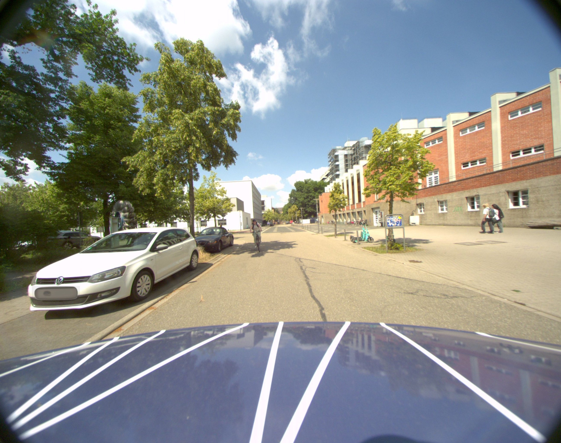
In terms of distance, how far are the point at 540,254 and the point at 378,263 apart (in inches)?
201

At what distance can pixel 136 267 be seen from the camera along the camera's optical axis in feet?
12.9

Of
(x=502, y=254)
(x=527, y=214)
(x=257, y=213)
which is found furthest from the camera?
(x=257, y=213)

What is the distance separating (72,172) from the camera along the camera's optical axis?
1421cm

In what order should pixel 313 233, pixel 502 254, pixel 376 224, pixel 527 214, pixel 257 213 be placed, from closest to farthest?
1. pixel 502 254
2. pixel 527 214
3. pixel 313 233
4. pixel 376 224
5. pixel 257 213

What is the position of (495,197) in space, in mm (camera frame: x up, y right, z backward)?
(1926, 15664, -14451)

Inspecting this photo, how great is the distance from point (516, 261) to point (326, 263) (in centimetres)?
581

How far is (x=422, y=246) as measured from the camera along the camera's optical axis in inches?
391

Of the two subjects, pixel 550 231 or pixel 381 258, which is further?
pixel 550 231

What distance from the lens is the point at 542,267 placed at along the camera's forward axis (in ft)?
17.9

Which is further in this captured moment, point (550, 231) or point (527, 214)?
point (527, 214)

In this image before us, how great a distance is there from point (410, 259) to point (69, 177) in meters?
20.8

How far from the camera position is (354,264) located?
728 cm

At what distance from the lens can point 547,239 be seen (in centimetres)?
910

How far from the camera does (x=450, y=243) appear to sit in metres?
10.3

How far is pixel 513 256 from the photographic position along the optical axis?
269 inches

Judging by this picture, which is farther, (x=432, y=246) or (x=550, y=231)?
(x=550, y=231)

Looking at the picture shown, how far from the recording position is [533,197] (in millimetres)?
12274

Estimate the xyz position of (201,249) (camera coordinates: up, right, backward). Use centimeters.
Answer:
(-124, -381, -938)

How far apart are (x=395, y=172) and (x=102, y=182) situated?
18586 millimetres

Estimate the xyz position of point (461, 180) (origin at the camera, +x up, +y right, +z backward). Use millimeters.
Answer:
(4345, 18193, -19973)

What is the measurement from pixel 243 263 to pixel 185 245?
8.21ft

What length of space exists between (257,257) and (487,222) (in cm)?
1329
